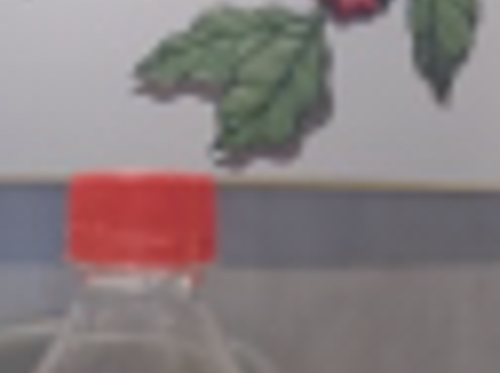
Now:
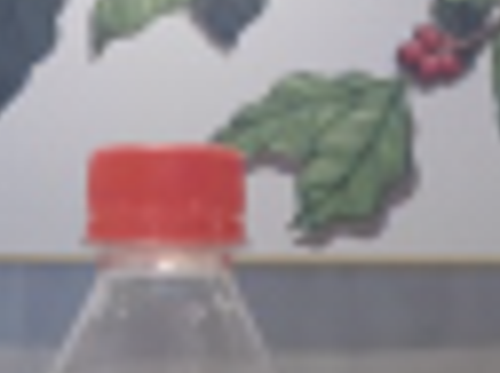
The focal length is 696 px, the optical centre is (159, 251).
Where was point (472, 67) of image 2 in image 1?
[389, 5]
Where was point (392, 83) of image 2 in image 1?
[312, 18]
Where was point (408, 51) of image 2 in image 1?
out of view
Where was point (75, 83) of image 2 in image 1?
[9, 15]
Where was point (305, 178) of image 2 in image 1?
[225, 105]
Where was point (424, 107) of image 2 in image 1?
[340, 41]
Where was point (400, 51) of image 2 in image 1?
out of view
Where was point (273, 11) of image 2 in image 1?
out of view
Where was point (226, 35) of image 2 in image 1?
out of view
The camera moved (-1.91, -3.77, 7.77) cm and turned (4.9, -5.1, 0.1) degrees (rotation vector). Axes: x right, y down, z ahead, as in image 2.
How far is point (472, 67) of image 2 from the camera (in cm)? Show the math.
In image 1: (389, 5)
Lens distortion: too large to triangulate
Depth by eye ≈ 118.6 cm
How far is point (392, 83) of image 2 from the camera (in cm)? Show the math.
In image 1: (312, 18)
Lens distortion: too large to triangulate
Depth by eye ≈ 120.3 cm
